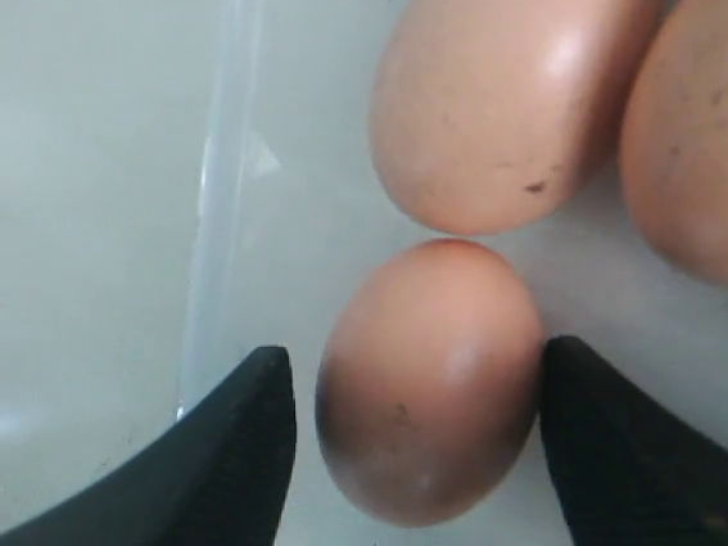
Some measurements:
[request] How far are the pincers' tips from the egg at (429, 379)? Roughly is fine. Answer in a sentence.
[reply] The egg at (429, 379) is 0.02 m away.
